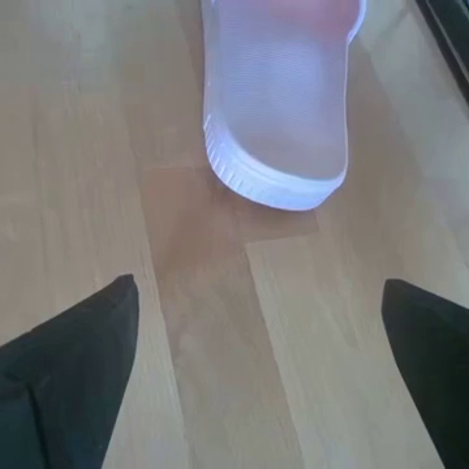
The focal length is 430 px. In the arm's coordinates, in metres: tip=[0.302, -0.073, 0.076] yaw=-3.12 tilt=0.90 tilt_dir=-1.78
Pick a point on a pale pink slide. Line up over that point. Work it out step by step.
Pale pink slide: pixel (275, 39)
Spot straight below the gripper: (193, 370)
Error right in the image ≈ 0.036 m
Error up in the image ≈ 0.193 m
Image right, in the arm's axes = (cos(yaw), sin(yaw)) = (cos(-3.12), sin(-3.12)) = (-1.000, -0.022)
Image up, in the arm's axes = (-sin(yaw), cos(yaw)) = (0.022, -1.000)
Move = error right × image right + error up × image up = 0.036 × (-1.000, -0.022) + 0.193 × (0.022, -1.000) = (-0.032, -0.194) m
Goal = tip + move = (0.302, -0.073) + (-0.032, -0.194) = (0.270, -0.267) m
Distance to move = √((-0.032)² + (-0.194)²) = 0.197 m
Lined up already (within 0.02 m)? 0.197 ≥ 0.02, so no
